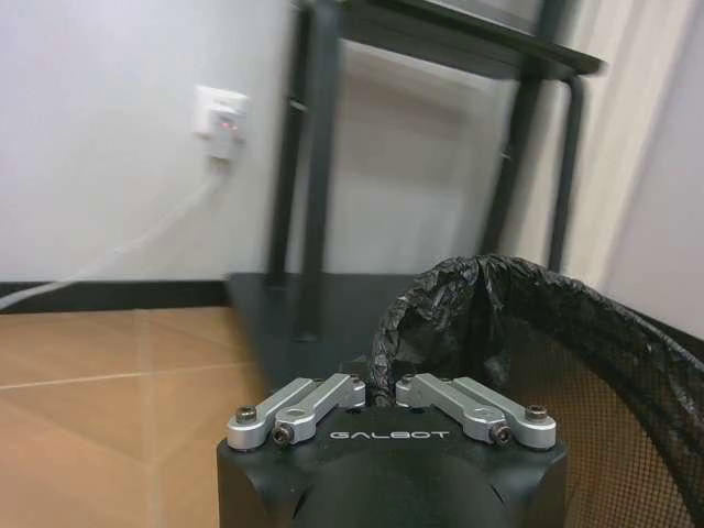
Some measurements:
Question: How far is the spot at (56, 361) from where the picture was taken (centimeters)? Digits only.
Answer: 65.1

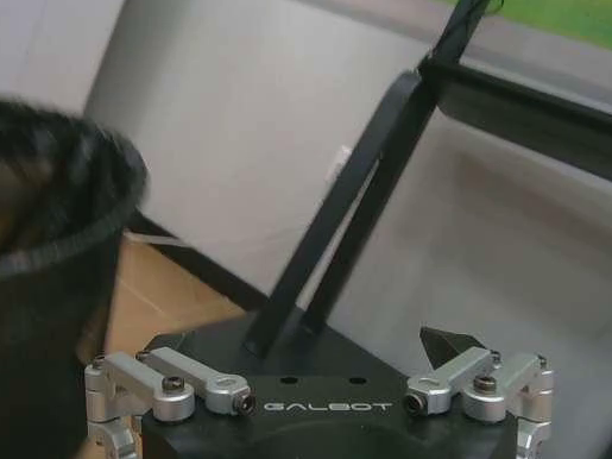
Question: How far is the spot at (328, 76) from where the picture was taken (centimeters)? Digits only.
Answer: 100.1

